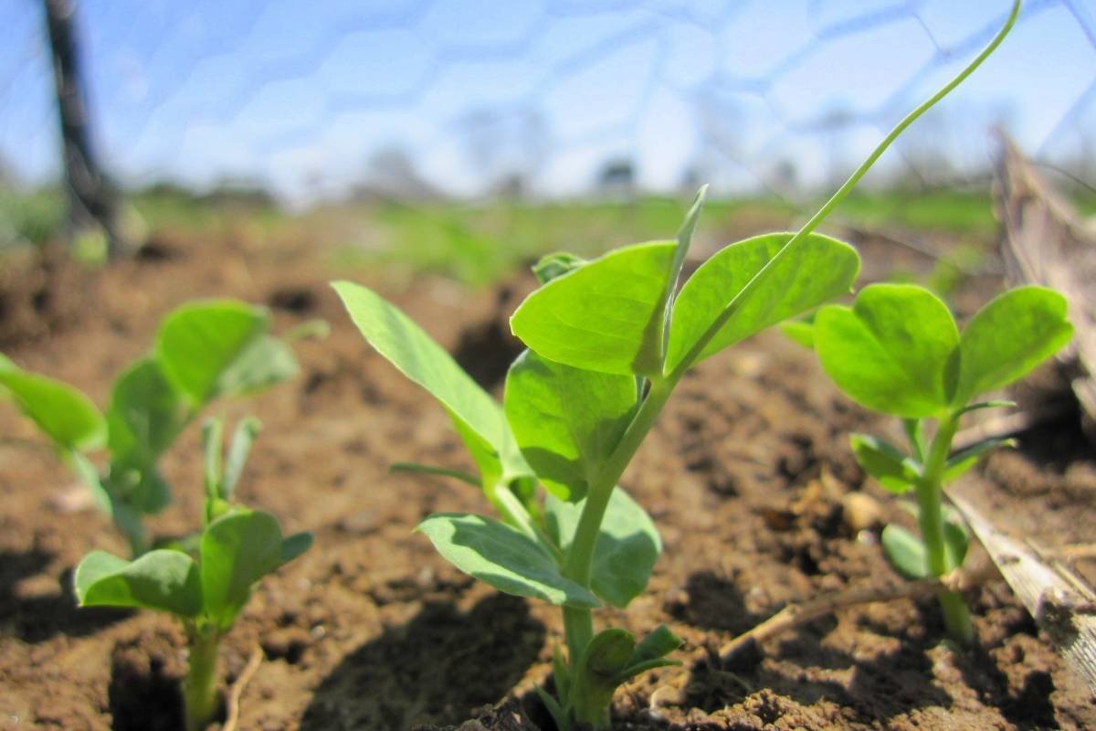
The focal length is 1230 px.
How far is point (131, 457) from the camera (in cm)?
24.1
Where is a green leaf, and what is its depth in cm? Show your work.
Position in the image: (435, 378)
Edges: (345, 281), (522, 472)
Apparent span = √((522 - 345)² + (472 - 281)²) = 260 px
True span ≈ 4.0 cm
Depth = focal length × true span / apparent span = 1230 × 4.0 / 260 = 18.9 cm
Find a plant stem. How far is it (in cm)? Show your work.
Position in the image: (596, 513)
Edges: (596, 726), (656, 378)
Apparent span = √((656 - 596)² + (726 - 378)²) = 353 px
True span ≈ 5.1 cm
Depth = focal length × true span / apparent span = 1230 × 5.1 / 353 = 17.8 cm
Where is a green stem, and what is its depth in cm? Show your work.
Position in the image: (935, 529)
Edges: (942, 422), (953, 637)
Apparent span = √((953 - 942)² + (637 - 422)²) = 215 px
True span ≈ 3.4 cm
Depth = focal length × true span / apparent span = 1230 × 3.4 / 215 = 19.5 cm
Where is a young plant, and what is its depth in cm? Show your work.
Position in the image: (932, 392)
Edges: (938, 301), (948, 632)
Apparent span = √((948 - 938)² + (632 - 301)²) = 331 px
True span ≈ 5.2 cm
Depth = focal length × true span / apparent span = 1230 × 5.2 / 331 = 19.3 cm
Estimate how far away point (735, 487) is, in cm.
25.8
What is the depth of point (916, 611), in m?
0.208
